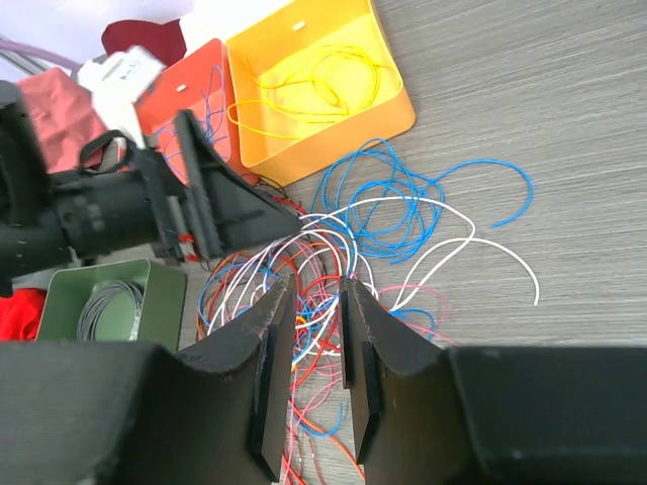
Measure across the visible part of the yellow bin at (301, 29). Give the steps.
Real size ~ 18.7 cm
Opposite edges: (238, 113), (389, 53)
Size in the image = sqrt((389 - 238)**2 + (113 - 53)**2) = 162 px
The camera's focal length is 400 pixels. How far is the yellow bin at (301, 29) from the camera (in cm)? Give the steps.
Depth = focal length * real size / size in the image = 400 * 18.7 / 162 = 46.2 cm
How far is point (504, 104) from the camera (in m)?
0.37
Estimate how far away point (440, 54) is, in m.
0.42
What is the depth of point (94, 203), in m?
0.26
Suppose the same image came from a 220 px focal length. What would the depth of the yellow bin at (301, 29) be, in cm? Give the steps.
Depth = focal length * real size / size in the image = 220 * 18.7 / 162 = 25.4 cm
